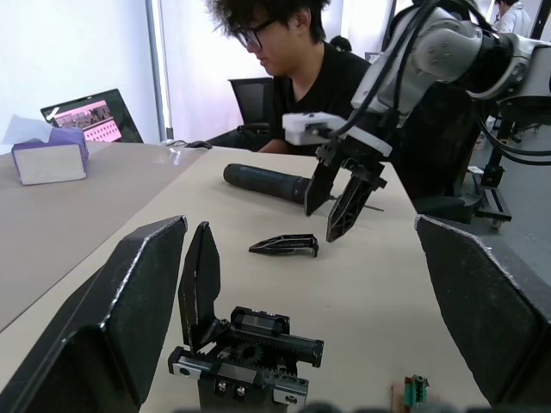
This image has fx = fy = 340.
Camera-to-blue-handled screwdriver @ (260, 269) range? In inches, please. Not in view
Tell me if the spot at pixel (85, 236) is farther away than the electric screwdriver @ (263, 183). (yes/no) No
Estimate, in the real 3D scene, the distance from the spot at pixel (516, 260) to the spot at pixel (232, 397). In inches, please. 6 inches
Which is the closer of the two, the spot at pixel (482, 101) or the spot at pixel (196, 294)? The spot at pixel (196, 294)
